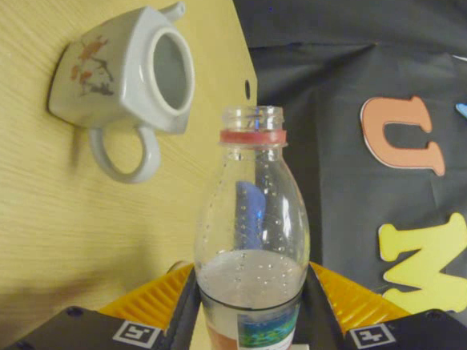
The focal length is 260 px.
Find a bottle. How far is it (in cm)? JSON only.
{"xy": [251, 245], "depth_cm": 10.7}
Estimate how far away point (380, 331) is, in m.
0.07
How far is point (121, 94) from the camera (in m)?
0.08
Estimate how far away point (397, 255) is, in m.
0.57
